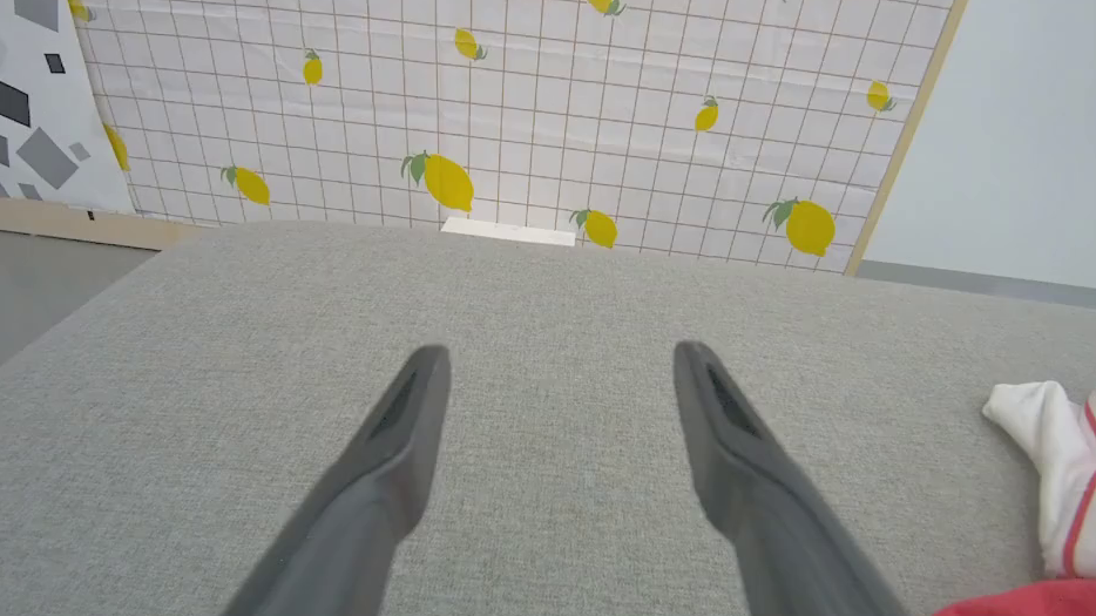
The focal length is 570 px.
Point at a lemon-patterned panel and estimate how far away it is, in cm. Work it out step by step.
Pixel: (492, 72)
Opposite edges: (95, 96), (925, 96)
Size in pixels = 925 - 95 = 830 px
Physical size ~ 124.9 cm
Distance from the camera = focal length * physical size / size in pixels = 570 * 124.9 / 830 = 85.8 cm
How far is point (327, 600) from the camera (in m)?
0.062
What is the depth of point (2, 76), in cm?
87.2
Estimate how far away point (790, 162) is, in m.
0.855
